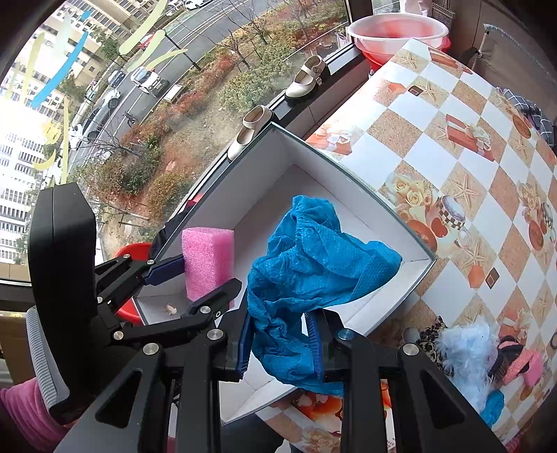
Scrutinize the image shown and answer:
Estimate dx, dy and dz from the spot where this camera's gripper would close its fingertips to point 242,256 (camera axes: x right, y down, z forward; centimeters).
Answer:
(-5.6, -1.0, 16.9)

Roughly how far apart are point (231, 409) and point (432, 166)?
0.416m

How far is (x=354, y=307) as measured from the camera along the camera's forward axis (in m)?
0.242

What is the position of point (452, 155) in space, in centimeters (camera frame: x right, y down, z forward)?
(24.8, -11.9, 21.8)

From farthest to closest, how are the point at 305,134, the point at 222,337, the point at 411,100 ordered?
the point at 305,134 > the point at 411,100 > the point at 222,337

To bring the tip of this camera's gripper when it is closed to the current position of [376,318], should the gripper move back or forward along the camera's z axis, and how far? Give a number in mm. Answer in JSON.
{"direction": "forward", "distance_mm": 30}

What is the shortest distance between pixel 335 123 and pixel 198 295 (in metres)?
0.292

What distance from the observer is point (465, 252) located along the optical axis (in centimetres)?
20.3

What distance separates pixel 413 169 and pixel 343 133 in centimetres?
11.2

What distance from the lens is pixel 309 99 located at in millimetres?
732

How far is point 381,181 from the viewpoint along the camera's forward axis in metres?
0.253

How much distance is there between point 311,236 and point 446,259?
9.09 inches

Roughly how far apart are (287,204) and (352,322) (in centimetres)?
17.2

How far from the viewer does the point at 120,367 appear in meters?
0.072

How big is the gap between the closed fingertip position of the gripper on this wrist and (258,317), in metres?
0.040

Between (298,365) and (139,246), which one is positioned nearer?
(298,365)

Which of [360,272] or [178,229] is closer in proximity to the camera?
[360,272]

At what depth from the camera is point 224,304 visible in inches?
5.92

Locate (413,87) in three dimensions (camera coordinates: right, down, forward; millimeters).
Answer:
(223, -252, 242)

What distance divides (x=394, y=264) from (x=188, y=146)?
2098 millimetres

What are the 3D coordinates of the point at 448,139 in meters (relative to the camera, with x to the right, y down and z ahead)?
(0.249, -0.147, 0.221)

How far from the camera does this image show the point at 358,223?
254mm

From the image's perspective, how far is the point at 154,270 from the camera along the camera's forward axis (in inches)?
6.08

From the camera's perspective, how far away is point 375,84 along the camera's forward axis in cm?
26.7

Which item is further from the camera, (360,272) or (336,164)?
(336,164)

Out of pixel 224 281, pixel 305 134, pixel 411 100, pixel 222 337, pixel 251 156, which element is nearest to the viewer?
pixel 222 337

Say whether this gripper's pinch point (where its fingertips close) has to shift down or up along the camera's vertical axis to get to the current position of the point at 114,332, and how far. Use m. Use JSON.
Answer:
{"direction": "down", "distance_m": 0.020}
